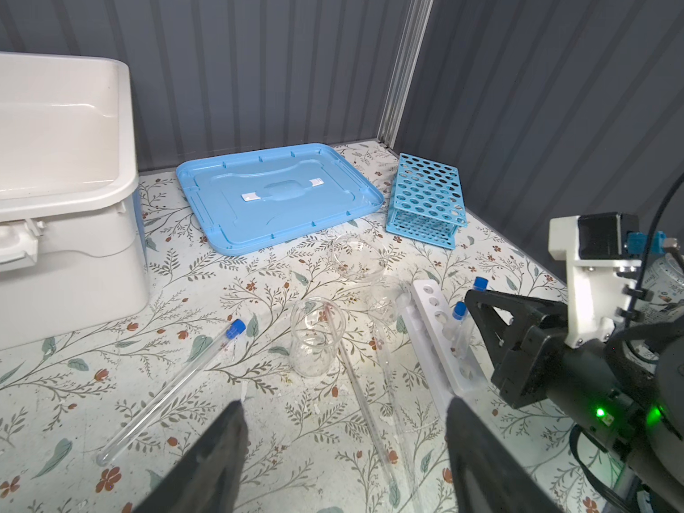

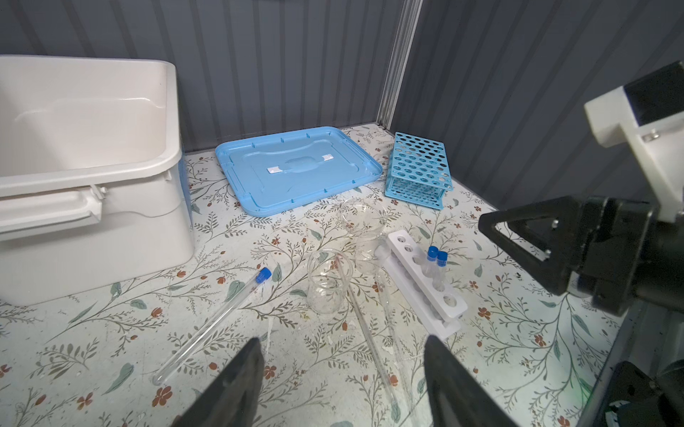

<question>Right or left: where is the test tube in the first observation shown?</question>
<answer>Left</answer>
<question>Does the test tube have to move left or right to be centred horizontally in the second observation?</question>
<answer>Right</answer>
